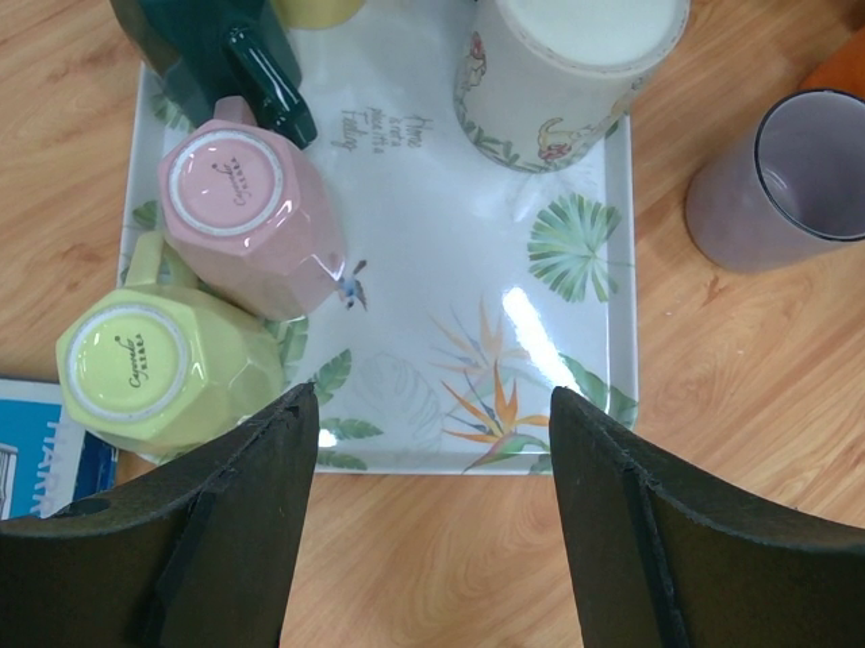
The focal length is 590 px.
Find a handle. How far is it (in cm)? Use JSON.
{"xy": [273, 97], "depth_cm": 30.6}
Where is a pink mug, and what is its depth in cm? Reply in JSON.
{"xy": [249, 216], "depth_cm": 24.7}
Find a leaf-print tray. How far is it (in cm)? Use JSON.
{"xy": [480, 316], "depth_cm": 36.4}
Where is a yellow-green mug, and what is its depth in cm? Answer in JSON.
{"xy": [170, 370], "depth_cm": 23.5}
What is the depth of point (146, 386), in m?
0.234
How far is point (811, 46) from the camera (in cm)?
42.4
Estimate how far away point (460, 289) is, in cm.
36.5
